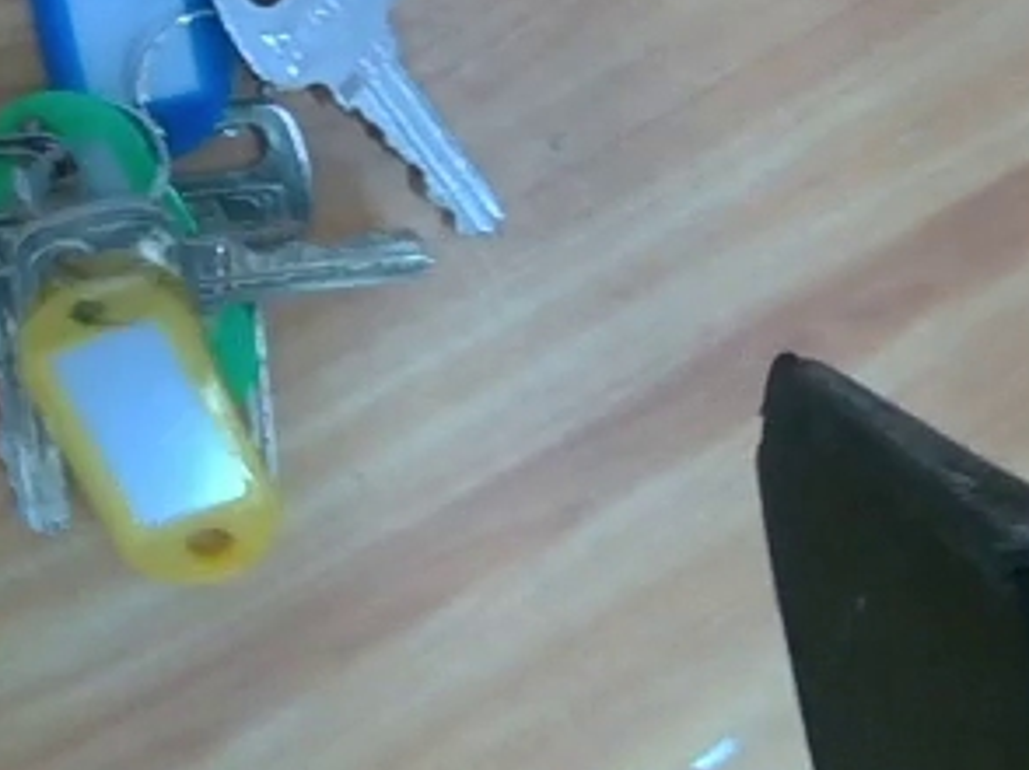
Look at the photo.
If the arm must stay on the far side of the key at 320,36 from the yellow tag at 145,421, which side of the key at 320,36 should it be on, right or left?
Right
The yellow tag at 145,421 is not as close as the key at 320,36 to which side edge of the photo, left or right?
Right
If each object's y is its pixel distance from the top edge of the image, which is farther from zero, the yellow tag at 145,421 or the key at 320,36?
The yellow tag
